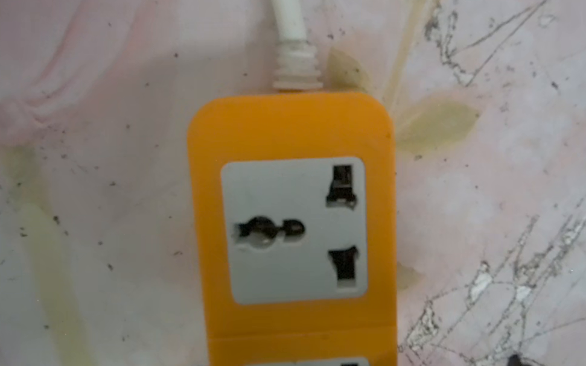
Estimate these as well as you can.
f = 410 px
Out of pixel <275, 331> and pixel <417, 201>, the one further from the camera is pixel <417, 201>.
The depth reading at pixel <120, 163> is 13.4 cm.
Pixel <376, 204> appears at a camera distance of 9.3 cm.
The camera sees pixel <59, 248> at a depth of 14.2 cm.
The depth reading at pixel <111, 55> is 12.7 cm.
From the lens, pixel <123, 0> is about 12.3 cm away.
